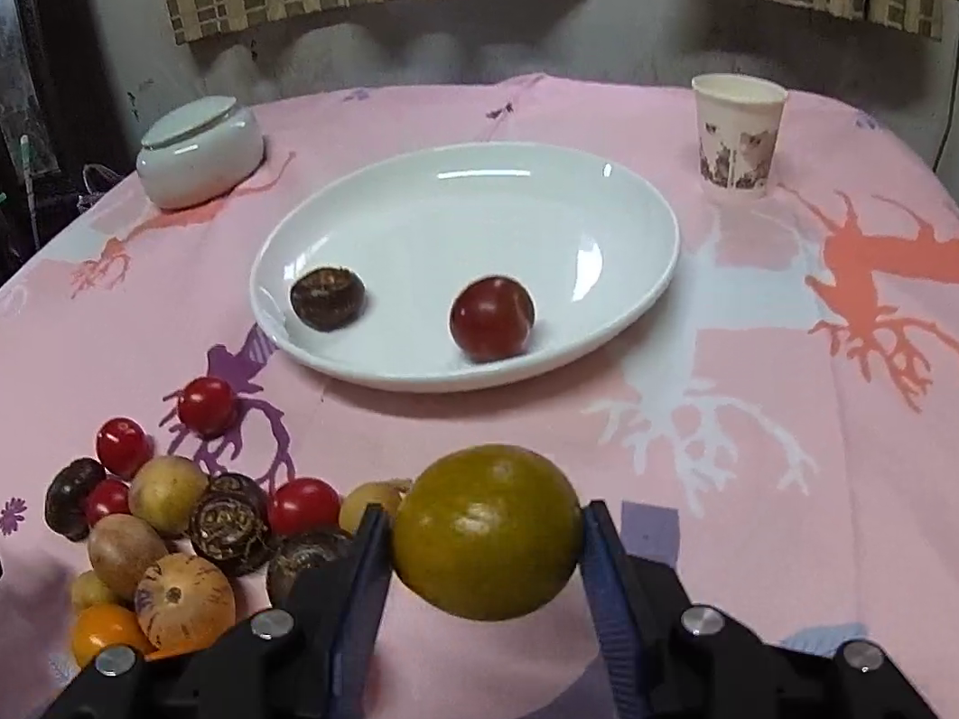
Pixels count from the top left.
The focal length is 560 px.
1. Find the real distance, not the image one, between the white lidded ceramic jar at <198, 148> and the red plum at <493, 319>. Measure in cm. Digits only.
39
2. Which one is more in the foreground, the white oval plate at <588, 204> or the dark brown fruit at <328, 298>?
dark brown fruit
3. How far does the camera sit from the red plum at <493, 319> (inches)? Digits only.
10
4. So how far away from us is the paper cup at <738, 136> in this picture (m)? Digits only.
0.33
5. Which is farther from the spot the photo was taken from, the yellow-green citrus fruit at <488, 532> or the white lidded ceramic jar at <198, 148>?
white lidded ceramic jar
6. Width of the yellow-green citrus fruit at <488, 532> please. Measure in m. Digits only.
0.04
